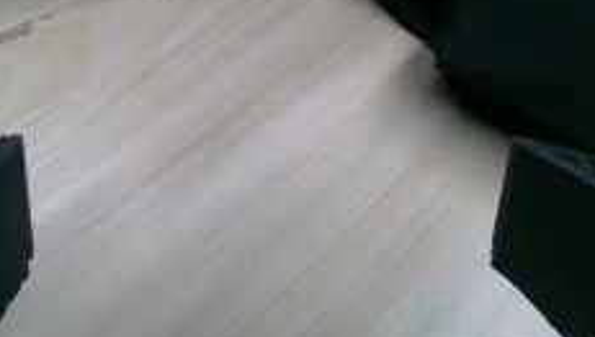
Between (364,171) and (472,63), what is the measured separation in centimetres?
4.0

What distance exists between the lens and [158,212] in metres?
0.145

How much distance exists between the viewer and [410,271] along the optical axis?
14.7 centimetres

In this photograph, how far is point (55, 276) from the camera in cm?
13.2

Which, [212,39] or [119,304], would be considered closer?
[119,304]

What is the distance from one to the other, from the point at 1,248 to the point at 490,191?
0.128 metres

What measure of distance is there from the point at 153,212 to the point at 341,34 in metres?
0.090

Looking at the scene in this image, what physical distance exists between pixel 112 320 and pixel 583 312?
94mm

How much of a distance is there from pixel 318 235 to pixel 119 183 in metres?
0.055

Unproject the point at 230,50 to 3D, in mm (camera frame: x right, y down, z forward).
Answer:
(-22, -39, 180)

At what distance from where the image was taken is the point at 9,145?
0.085 meters

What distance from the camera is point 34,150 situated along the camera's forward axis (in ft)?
0.490

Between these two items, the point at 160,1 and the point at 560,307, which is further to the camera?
the point at 160,1

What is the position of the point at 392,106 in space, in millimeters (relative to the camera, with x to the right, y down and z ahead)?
(29, -19, 177)

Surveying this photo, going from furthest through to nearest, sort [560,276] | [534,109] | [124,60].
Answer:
[124,60], [534,109], [560,276]

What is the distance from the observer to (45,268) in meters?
0.132

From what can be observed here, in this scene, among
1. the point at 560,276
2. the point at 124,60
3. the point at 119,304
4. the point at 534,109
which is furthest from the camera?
the point at 124,60

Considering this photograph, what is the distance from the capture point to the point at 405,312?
14.1cm

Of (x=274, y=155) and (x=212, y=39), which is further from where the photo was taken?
(x=212, y=39)

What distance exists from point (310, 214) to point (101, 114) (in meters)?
0.068

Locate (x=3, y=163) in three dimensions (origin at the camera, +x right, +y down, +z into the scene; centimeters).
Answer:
(-4.5, -0.1, 8.0)

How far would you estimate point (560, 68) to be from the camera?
0.152 m

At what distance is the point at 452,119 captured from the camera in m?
0.176
